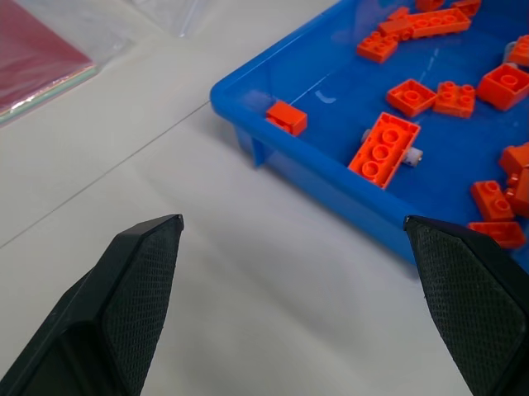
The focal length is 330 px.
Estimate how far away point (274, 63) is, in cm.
25.5
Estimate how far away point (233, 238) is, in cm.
23.1
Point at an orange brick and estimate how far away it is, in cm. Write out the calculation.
Pixel: (494, 208)
Edge pixels: (481, 181), (501, 220)
Size in pixels = sqrt((501 - 481)^2 + (220 - 181)^2) = 44 px
Actual size ≈ 3.0 cm
Depth = focal length * actual size / size in pixels = 330 * 3.0 / 44 = 22.5 cm
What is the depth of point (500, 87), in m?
0.262
